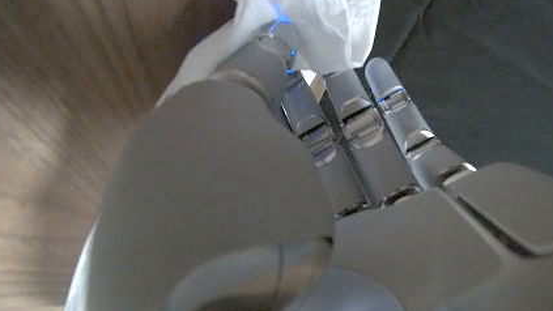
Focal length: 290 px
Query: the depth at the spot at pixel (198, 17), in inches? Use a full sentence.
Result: The spot at pixel (198, 17) has a depth from the camera of 5.0 in.
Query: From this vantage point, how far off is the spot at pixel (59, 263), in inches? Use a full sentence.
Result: From the viewpoint of this photo, the spot at pixel (59, 263) is 6.2 in away.
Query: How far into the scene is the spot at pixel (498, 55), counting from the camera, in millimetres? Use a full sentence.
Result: The depth of the spot at pixel (498, 55) is 361 mm.
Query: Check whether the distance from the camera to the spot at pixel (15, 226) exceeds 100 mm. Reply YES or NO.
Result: YES
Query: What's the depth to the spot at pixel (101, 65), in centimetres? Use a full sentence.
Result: The spot at pixel (101, 65) has a depth from the camera of 10.3 cm.
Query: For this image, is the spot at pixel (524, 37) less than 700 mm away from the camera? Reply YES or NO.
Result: YES
